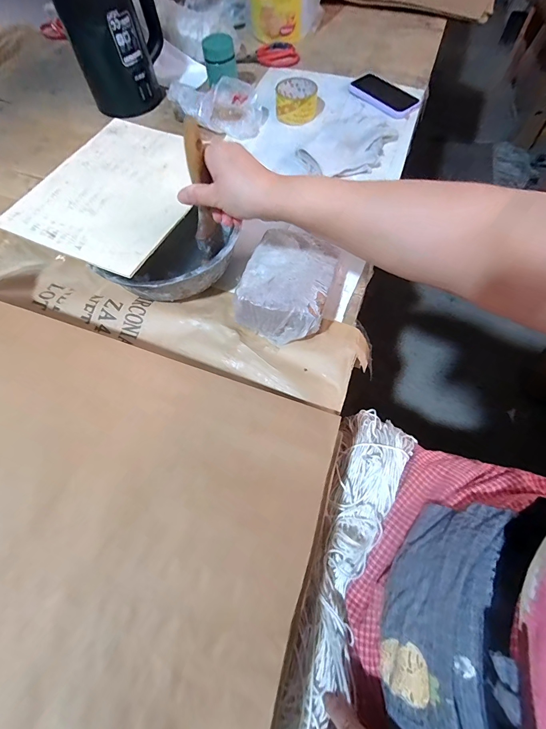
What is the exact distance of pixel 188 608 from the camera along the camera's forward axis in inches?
10.88

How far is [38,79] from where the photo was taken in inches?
31.28

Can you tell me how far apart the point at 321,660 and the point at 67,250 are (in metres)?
0.591

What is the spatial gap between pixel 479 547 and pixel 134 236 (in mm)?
519

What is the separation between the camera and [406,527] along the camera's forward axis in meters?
0.386

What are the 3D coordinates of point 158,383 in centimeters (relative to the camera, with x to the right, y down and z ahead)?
(-12.7, 2.1, 35.3)

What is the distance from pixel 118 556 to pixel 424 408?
3.423ft

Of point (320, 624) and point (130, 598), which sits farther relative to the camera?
point (320, 624)

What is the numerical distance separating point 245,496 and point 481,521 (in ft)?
0.775

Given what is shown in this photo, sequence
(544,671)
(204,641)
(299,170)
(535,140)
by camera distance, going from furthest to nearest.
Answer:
(535,140) → (299,170) → (204,641) → (544,671)

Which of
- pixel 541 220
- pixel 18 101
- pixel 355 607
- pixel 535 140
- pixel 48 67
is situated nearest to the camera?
pixel 541 220

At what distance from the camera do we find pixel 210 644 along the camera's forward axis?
0.270 meters

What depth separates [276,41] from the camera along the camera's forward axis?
85.0 cm

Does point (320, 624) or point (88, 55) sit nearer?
point (320, 624)

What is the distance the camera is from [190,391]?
1.168ft

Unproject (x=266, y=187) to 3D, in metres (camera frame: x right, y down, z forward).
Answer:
(-0.007, -0.176, 0.318)

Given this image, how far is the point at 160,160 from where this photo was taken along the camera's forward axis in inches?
19.56

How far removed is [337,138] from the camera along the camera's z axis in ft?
1.979

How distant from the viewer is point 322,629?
38.1cm

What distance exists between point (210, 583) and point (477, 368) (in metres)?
1.157

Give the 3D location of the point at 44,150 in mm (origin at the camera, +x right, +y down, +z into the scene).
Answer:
(-472, -443, 660)

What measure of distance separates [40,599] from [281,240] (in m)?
0.459

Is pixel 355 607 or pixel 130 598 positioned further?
pixel 355 607
